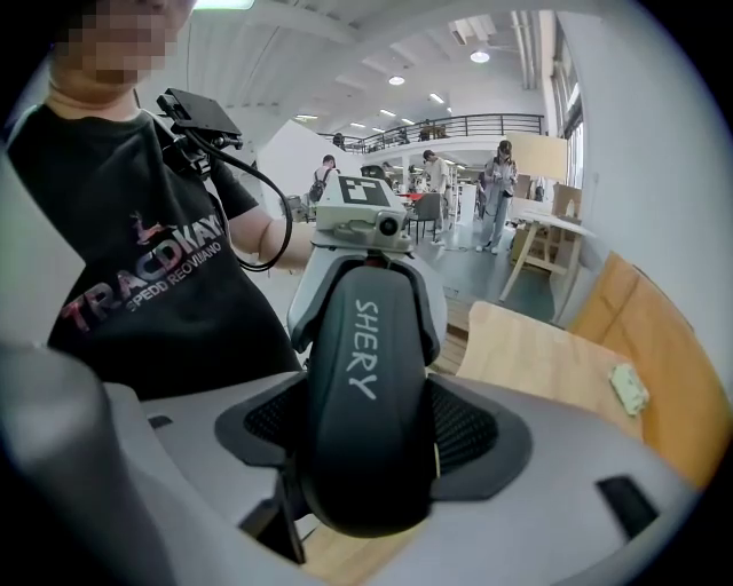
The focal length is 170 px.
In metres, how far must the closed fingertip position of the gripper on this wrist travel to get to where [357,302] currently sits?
0.045

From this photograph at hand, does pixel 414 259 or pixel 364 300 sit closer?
pixel 364 300

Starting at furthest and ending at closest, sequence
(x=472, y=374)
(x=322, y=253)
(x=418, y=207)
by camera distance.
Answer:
(x=418, y=207) → (x=472, y=374) → (x=322, y=253)

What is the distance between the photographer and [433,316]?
118mm

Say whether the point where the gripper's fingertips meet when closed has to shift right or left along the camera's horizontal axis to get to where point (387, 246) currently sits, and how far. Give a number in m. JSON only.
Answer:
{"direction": "right", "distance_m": 0.027}

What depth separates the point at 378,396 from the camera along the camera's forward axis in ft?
0.266

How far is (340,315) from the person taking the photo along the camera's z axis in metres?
0.103

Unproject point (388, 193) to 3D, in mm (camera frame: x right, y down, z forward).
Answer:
(23, -103, 172)

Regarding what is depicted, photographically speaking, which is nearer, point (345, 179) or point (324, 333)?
point (324, 333)

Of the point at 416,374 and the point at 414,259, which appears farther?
the point at 414,259

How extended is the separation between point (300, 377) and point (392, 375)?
0.183 ft

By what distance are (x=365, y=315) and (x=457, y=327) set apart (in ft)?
4.375

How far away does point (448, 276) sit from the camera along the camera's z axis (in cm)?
178.4

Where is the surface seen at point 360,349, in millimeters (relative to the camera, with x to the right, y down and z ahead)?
(-4, 33, 90)

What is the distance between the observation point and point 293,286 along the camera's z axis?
7.428 feet

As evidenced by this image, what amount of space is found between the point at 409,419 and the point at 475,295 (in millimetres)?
1713

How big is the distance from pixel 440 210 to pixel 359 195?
8.169 ft

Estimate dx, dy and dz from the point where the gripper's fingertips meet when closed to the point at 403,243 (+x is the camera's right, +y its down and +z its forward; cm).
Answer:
(4.3, -9.9, 5.8)

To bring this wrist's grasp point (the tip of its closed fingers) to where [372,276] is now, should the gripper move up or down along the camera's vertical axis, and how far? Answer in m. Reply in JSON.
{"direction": "up", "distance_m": 0.062}

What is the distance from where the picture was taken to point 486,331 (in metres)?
0.505

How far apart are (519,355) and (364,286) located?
57.9 cm

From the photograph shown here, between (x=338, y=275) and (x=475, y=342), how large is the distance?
1.728ft

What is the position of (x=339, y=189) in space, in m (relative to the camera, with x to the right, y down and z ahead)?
(-0.027, -0.099, 0.156)

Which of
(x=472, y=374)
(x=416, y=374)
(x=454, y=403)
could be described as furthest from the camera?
(x=472, y=374)

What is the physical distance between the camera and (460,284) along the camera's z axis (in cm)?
163.9

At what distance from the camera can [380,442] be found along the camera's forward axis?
0.070 m

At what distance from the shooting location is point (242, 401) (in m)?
0.060
